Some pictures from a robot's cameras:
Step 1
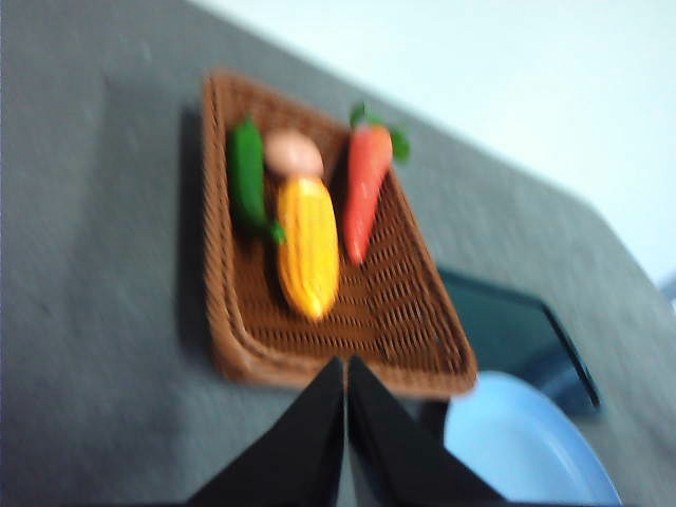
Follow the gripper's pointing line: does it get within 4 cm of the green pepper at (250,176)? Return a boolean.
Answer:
False
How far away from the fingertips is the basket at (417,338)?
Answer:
25.3 cm
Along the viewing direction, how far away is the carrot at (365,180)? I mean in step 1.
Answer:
44.2 cm
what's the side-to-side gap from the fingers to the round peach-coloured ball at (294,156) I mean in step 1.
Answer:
Left by 4.7 cm
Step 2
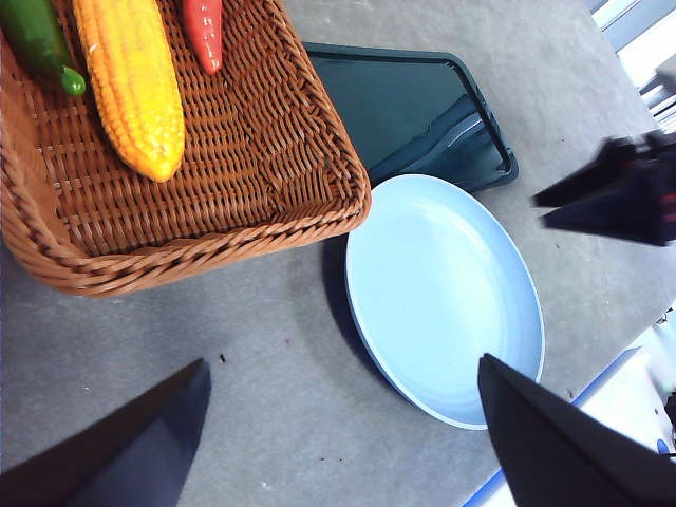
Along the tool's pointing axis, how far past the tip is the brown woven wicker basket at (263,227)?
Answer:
13.7 cm
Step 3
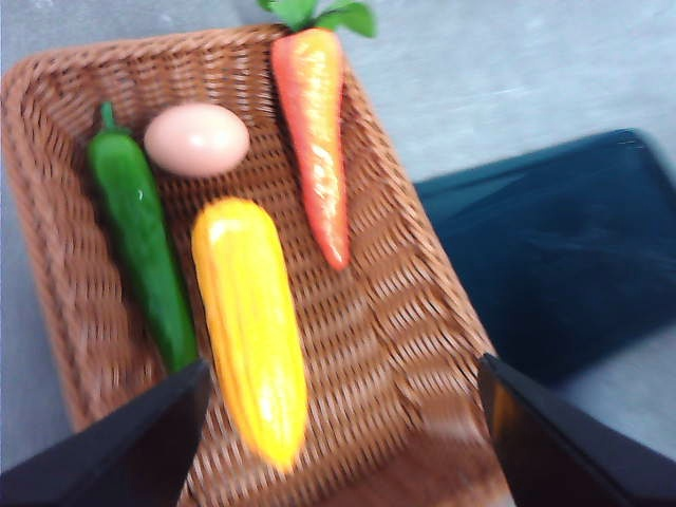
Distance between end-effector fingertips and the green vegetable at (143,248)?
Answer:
17.7 cm
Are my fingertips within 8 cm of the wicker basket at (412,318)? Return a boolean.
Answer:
False
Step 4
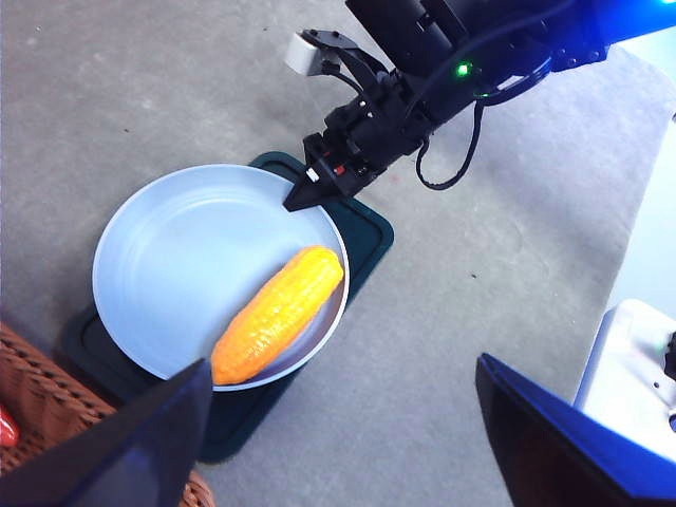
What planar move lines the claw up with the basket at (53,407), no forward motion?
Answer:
Left by 18.3 cm, down by 12.3 cm
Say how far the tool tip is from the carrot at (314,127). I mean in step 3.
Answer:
19.6 cm
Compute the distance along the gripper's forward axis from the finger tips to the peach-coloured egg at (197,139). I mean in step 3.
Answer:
18.0 cm
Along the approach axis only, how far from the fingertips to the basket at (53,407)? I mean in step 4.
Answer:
14.2 cm
